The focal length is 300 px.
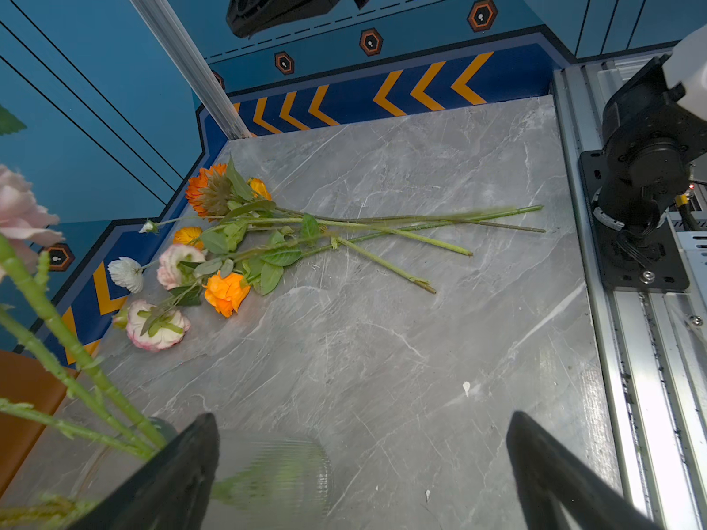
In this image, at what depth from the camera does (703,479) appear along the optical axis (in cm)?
22.8

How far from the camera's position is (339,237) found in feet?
1.496

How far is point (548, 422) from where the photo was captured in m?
0.274

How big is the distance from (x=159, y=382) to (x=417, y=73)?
0.669 m

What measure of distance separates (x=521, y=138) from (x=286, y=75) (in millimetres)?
502

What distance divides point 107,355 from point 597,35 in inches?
36.94

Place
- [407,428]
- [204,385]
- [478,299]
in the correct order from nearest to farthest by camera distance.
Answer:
[407,428]
[478,299]
[204,385]

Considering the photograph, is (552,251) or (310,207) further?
(310,207)

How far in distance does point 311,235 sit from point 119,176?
1.345 feet

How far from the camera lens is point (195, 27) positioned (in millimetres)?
620

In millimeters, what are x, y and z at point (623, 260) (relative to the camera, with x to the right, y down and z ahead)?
(296, -5, 314)

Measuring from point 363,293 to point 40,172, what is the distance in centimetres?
52.8

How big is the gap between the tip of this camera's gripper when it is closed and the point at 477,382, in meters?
0.258

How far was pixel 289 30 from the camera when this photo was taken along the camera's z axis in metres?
0.577

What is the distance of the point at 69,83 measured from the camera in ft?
1.641

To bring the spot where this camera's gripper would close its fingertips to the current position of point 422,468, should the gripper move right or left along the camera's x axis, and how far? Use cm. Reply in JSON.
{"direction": "right", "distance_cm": 6.4}

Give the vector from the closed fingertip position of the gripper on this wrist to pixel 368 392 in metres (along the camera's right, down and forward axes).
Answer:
(0.015, 0.086, 0.245)

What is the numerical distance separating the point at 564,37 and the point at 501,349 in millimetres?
504

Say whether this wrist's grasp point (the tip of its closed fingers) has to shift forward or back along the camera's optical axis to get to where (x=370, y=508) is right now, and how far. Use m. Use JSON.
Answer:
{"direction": "forward", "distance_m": 0.191}

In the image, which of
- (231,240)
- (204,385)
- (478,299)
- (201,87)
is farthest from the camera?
(201,87)

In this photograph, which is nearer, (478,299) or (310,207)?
(478,299)

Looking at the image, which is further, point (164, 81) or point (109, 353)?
point (164, 81)

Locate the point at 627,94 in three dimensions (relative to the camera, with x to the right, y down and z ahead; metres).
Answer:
(0.257, -0.149, 0.266)

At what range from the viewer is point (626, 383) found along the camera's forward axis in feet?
0.910

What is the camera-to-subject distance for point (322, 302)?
42.1cm

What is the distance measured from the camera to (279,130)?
2.571 feet

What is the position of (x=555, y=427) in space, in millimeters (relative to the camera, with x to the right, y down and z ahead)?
(188, 140, 271)
